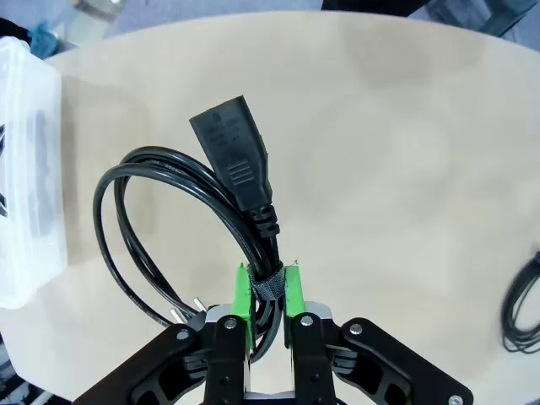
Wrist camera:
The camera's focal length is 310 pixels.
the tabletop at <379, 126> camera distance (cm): 31.2
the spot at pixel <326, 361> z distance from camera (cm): 8.5
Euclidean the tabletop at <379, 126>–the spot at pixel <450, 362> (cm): 33.0
